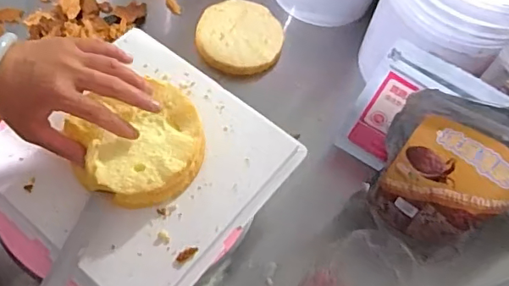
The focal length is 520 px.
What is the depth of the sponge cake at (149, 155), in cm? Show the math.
Endpoints: (63, 130), (203, 130)
Real size ~ 14.3 cm
Size in the image = 203 - 63 = 140 px
Depth = focal length * real size / size in the image = 520 * 14.3 / 140 = 53.1 cm
